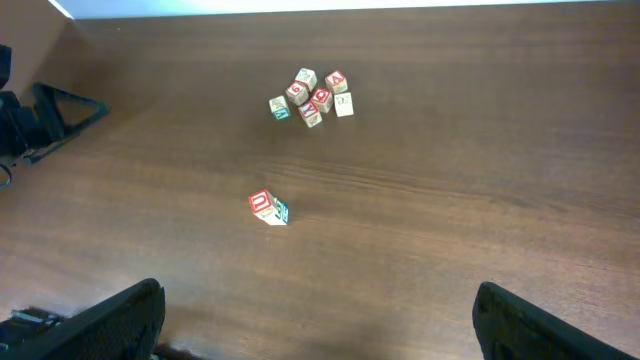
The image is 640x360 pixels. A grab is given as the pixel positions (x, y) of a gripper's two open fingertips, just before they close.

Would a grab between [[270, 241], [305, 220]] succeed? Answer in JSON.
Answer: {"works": false, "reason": "misses"}

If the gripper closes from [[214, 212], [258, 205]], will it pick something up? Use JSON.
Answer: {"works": false, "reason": "finger_hits_object"}

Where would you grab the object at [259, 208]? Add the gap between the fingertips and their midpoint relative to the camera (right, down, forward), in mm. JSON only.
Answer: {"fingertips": [[254, 221], [280, 194]], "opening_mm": 57, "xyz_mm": [-77, 46, 501]}

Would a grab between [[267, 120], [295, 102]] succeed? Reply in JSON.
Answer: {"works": false, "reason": "blocked"}

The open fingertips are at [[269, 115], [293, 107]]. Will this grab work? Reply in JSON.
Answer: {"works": true}

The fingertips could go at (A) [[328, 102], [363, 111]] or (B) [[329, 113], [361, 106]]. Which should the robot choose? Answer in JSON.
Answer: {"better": "B", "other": "blocked"}

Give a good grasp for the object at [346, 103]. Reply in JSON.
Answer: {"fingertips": [[333, 109], [355, 104]]}

